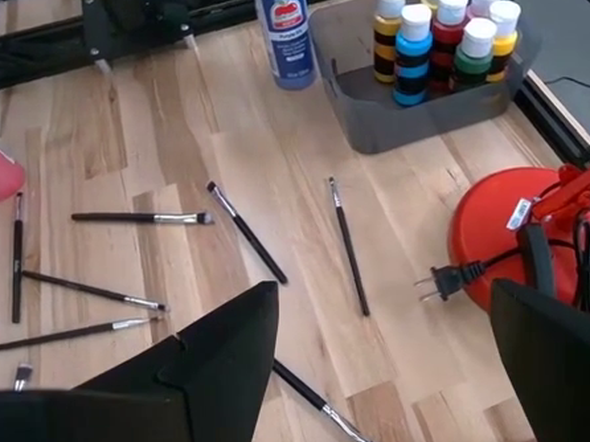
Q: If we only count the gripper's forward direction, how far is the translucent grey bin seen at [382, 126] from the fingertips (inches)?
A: 12.1 in.
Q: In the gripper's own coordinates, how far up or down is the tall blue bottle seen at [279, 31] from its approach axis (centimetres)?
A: Move the gripper 8.2 cm up.
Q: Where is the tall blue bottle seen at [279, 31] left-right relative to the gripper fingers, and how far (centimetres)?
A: My estimate is 8.1 cm to the left.
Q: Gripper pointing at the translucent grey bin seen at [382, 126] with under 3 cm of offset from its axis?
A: yes
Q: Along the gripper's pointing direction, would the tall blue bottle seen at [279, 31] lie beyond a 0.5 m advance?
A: no
